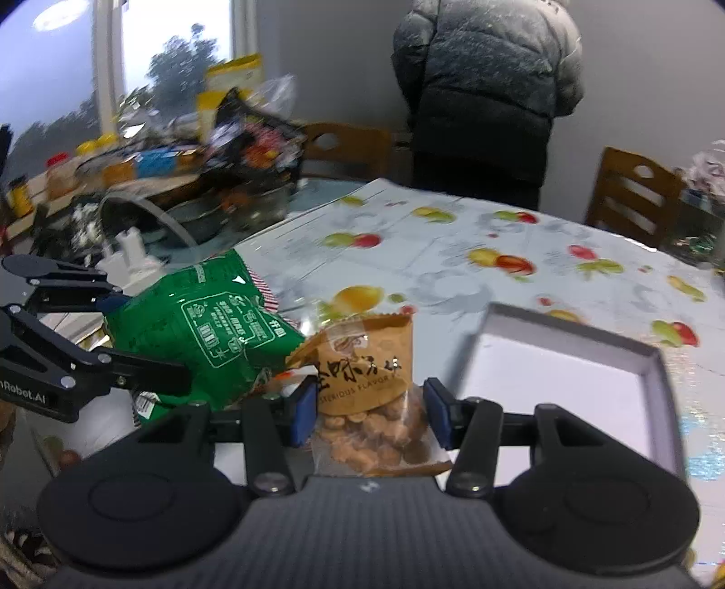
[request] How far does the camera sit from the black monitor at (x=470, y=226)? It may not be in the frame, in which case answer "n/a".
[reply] n/a
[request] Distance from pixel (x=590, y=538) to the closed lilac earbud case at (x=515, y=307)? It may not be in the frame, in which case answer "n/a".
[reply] n/a
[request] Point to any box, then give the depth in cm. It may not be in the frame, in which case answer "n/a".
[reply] (x=567, y=363), 28.1 centimetres
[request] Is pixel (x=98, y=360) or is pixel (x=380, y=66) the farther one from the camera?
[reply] pixel (x=380, y=66)
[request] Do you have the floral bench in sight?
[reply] no
